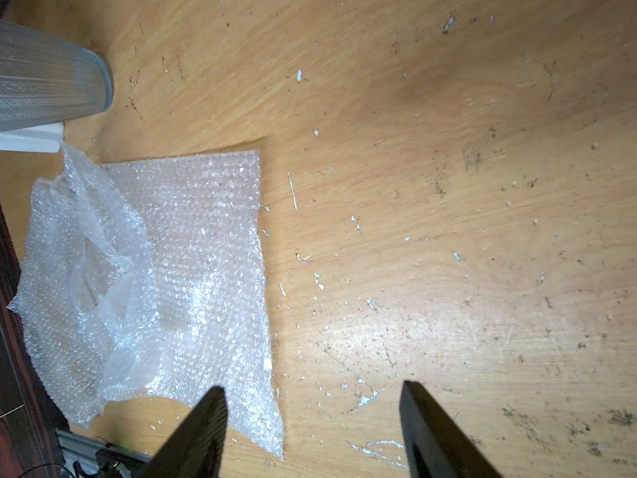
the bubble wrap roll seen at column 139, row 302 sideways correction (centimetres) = left by 22.1
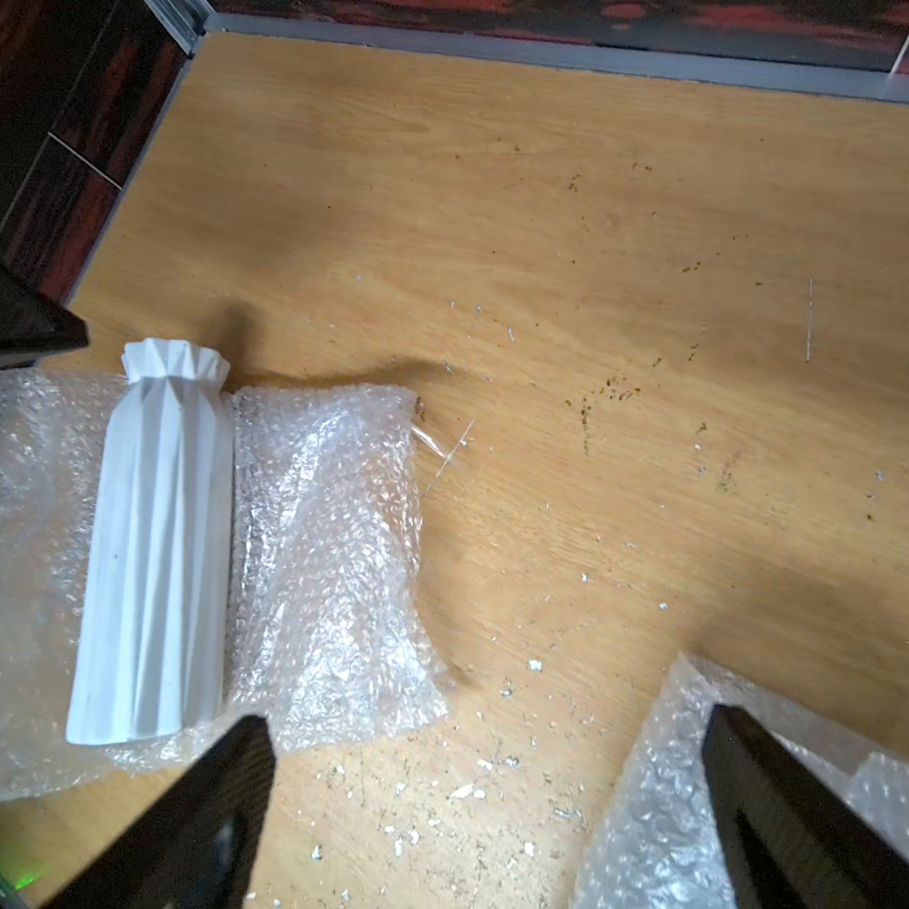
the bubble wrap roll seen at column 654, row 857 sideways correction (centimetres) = right by 6.8
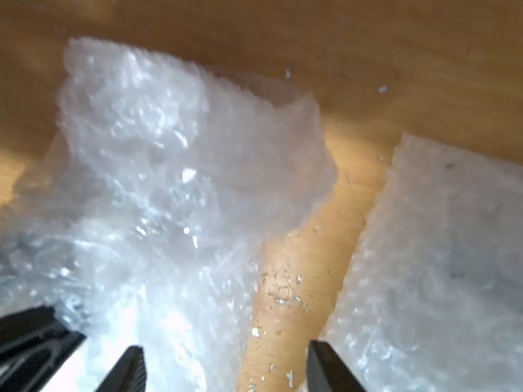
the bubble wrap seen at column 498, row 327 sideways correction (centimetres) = right by 7.7
